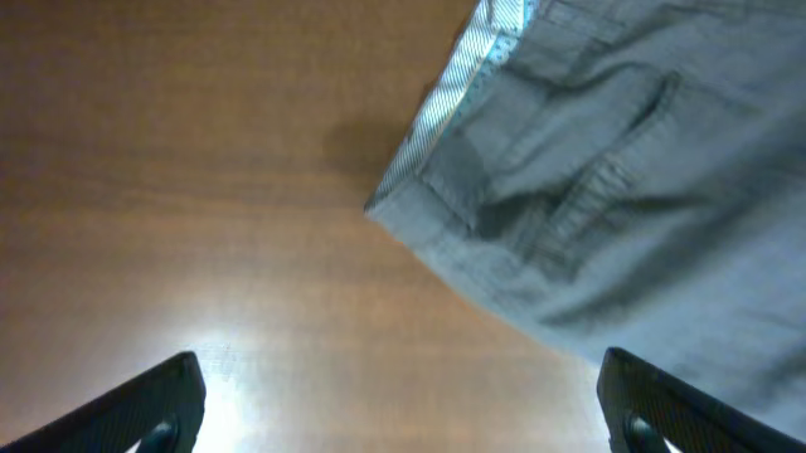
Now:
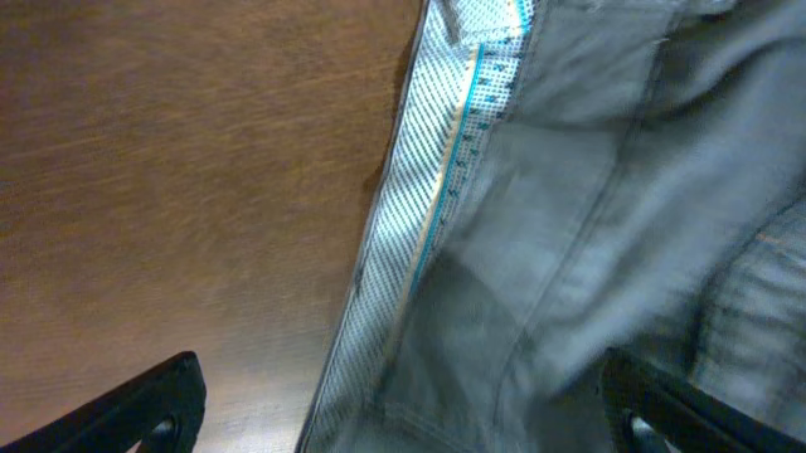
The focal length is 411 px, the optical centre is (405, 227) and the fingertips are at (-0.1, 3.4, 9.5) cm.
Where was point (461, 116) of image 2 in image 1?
[482, 62]
